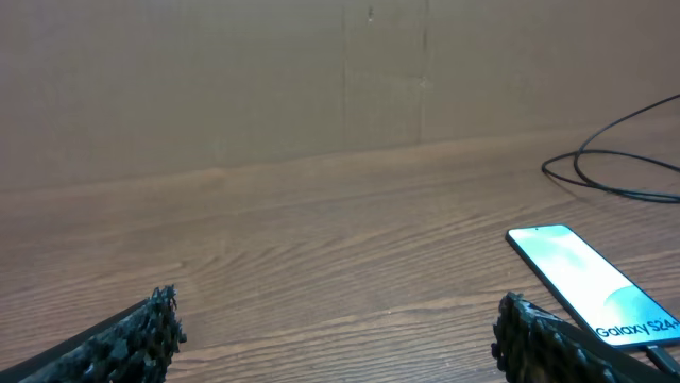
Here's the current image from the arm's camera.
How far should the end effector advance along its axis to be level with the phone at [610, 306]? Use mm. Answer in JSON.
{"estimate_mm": 155}
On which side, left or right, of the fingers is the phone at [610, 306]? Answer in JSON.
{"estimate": "right"}
